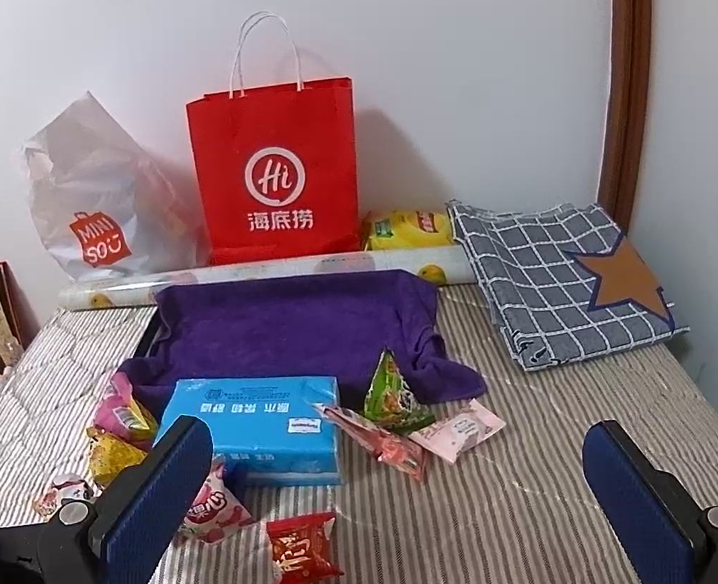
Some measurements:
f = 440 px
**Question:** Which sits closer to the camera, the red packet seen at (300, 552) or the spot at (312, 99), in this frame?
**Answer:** The red packet seen at (300, 552).

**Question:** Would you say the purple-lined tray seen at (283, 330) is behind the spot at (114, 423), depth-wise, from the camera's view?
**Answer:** Yes.

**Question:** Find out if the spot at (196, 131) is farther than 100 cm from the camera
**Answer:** No.

